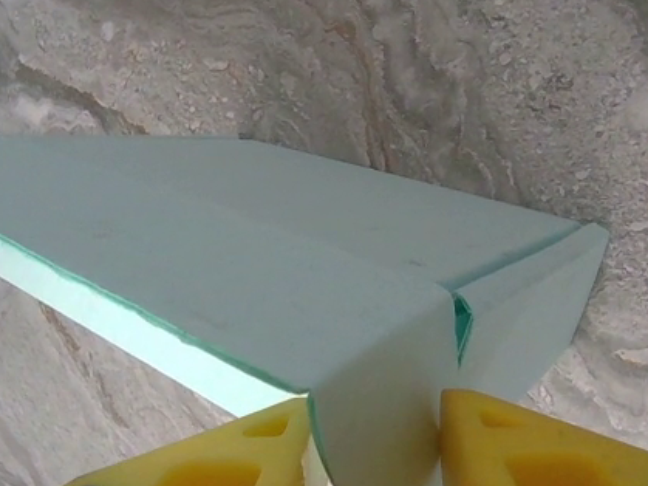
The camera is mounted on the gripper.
Between pixel x=248, y=279 and pixel x=605, y=226, which is at greater depth?

pixel x=605, y=226

Can you measure pixel x=56, y=319 to pixel x=605, y=226 in mm? Number only.

306

In the actual world, pixel x=248, y=279 is how far from pixel x=537, y=141 in mm? Number only.

121

Find the depth of pixel x=588, y=383. Use mm. Number only.

187

